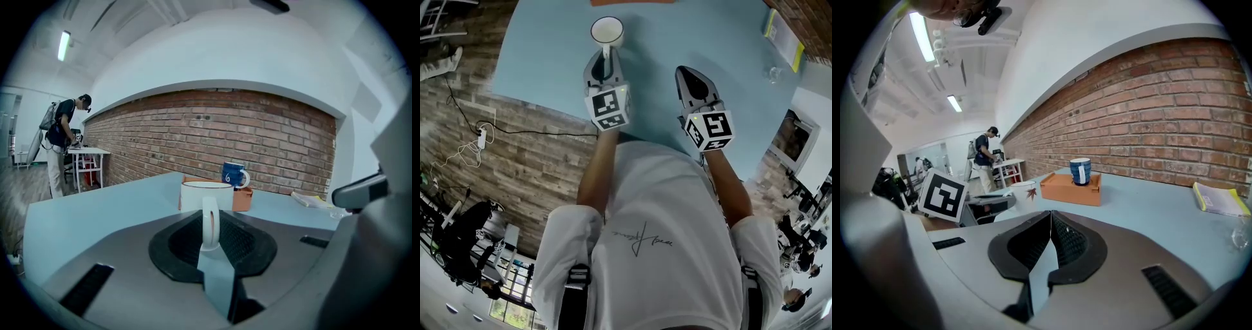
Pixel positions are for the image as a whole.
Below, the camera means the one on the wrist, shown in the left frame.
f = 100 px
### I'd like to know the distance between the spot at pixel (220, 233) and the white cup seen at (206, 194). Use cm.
The vector from the spot at pixel (220, 233) to the white cup seen at (206, 194) has a length of 4.7 centimeters.

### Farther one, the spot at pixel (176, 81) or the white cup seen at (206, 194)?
Out of the spot at pixel (176, 81) and the white cup seen at (206, 194), the one further from the camera is the spot at pixel (176, 81).

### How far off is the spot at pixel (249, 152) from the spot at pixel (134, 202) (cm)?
distance from the spot at pixel (134, 202) to the spot at pixel (249, 152) is roughly 64.4 centimeters

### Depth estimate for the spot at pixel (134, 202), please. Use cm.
The camera sees the spot at pixel (134, 202) at a depth of 24.7 centimeters.

